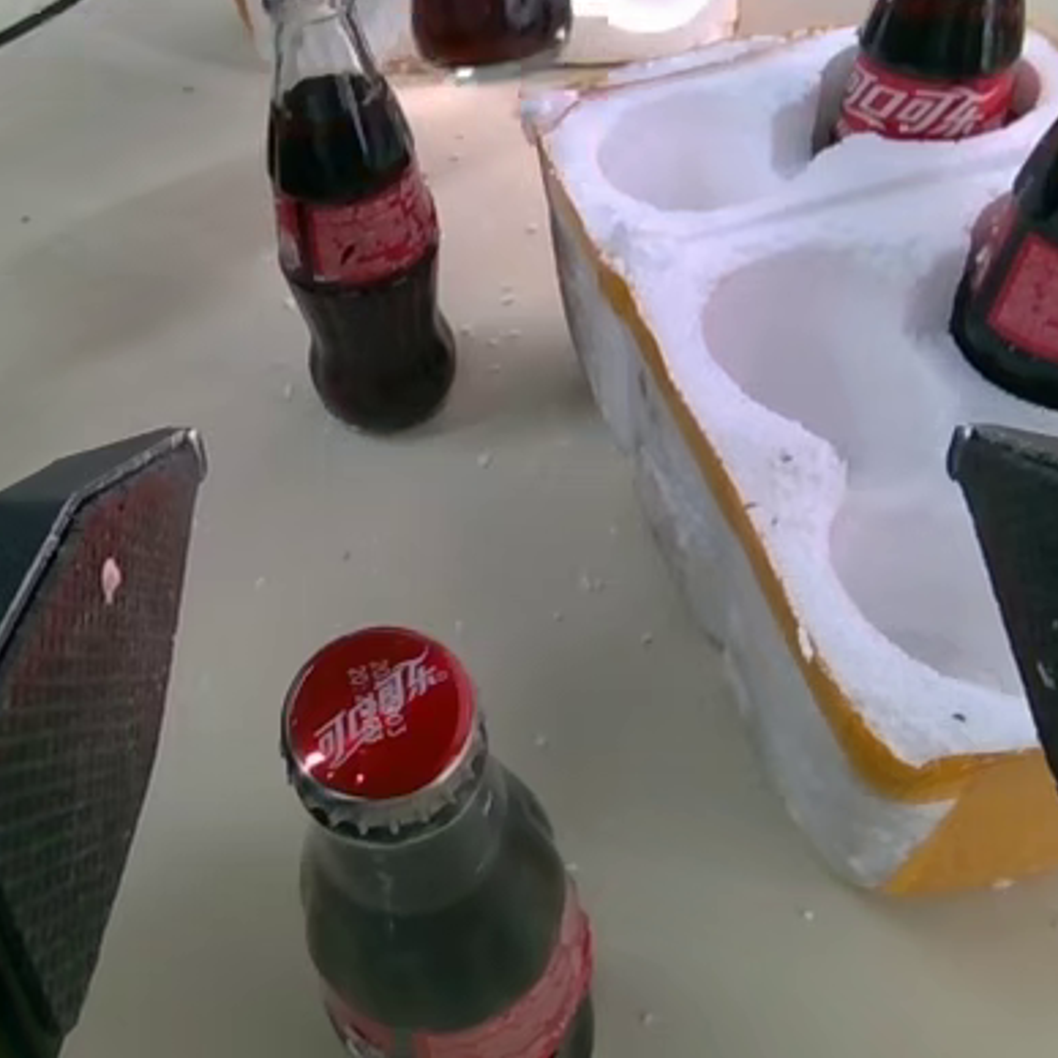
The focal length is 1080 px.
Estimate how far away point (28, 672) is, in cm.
6.3
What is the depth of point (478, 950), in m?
0.17
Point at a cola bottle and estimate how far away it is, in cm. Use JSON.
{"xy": [358, 227], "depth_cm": 33.8}
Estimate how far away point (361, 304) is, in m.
0.36
